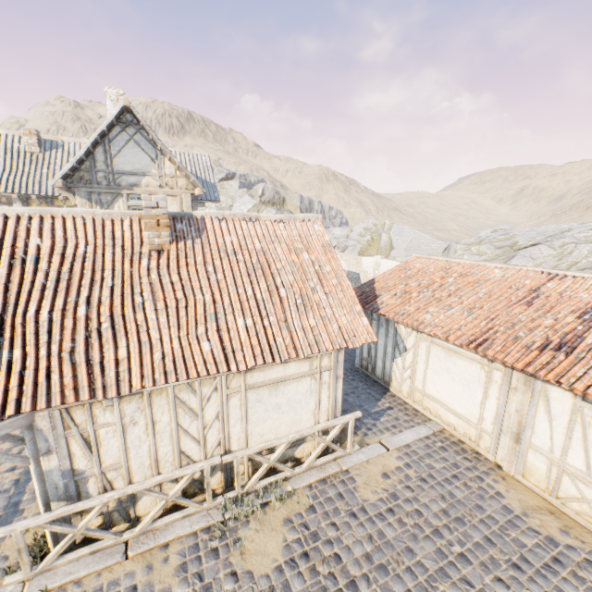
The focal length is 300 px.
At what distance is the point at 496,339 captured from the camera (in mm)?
6715

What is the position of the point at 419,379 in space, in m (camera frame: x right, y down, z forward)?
(3.91, 2.65, 9.38)

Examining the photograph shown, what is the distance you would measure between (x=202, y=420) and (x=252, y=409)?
1.07 metres

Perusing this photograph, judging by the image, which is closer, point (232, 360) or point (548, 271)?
point (232, 360)

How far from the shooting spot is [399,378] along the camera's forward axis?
33.4 feet

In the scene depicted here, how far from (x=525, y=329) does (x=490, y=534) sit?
420cm

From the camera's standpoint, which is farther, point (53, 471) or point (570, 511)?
point (570, 511)

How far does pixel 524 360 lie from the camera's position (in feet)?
19.4

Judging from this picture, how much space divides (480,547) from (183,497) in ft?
19.0

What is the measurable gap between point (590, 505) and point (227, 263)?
29.4 ft

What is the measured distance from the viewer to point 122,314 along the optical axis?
5750mm

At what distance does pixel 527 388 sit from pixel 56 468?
9.31 m

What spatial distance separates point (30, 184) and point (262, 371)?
15204 millimetres

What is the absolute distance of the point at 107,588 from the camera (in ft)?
15.8

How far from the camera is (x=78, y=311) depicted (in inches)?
218

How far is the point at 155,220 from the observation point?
6648mm

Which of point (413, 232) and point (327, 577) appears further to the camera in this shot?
point (413, 232)

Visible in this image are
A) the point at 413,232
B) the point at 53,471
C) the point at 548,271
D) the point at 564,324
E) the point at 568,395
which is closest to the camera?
the point at 53,471

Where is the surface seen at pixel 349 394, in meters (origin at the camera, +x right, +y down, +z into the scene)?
(1.86, 3.45, 10.37)

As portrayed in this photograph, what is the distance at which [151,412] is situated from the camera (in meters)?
5.43

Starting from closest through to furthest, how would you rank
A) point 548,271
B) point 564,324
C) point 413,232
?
point 564,324 → point 548,271 → point 413,232

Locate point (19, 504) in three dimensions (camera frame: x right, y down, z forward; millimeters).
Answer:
(-5805, 4385, 6223)

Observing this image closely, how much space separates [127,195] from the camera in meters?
11.6
